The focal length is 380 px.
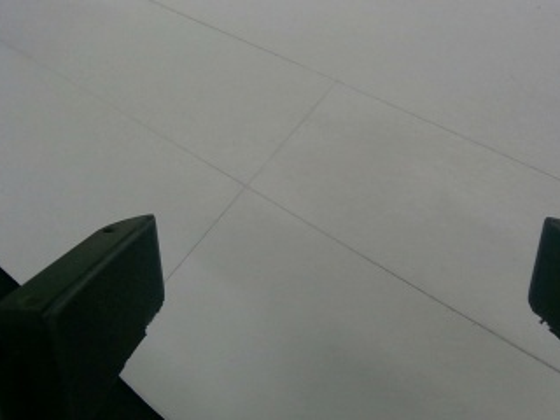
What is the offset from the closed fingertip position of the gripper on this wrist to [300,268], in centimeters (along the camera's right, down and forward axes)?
(-0.7, 2.3, 7.7)

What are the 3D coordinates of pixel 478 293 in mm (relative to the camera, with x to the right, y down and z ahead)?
(93, 39, 170)

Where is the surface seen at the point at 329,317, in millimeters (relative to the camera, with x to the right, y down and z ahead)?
(23, 50, 176)

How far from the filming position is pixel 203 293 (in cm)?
19.0

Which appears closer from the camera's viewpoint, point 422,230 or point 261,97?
point 422,230

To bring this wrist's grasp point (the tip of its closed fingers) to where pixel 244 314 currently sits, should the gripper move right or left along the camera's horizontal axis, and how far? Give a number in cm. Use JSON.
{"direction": "left", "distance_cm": 3.4}

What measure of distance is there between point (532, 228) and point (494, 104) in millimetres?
82

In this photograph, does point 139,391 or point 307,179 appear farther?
point 307,179

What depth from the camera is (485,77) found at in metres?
0.23

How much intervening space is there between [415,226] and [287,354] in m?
0.09

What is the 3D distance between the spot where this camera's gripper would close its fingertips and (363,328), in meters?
0.08

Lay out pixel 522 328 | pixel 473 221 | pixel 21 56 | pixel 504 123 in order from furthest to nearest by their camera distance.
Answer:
pixel 21 56 > pixel 504 123 > pixel 473 221 > pixel 522 328

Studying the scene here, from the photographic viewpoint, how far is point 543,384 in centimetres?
15.0

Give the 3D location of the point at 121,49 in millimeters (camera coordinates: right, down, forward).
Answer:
(-113, -115, 282)

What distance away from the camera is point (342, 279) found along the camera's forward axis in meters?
0.18

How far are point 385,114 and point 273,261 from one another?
0.11m

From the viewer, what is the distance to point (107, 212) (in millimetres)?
219

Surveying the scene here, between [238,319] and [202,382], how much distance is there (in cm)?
3.1

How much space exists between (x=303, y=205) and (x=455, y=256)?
8.1cm

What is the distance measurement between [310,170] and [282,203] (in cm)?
2.6

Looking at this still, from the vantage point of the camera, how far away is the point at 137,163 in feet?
0.76

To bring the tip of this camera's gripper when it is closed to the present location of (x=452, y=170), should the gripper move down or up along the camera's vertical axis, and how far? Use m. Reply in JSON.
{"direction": "up", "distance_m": 0.028}

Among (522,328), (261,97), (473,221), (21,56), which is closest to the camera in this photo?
(522,328)

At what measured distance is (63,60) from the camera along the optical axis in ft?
0.93

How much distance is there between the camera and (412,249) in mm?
185

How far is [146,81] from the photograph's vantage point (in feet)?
0.86

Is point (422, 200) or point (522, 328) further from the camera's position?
point (422, 200)
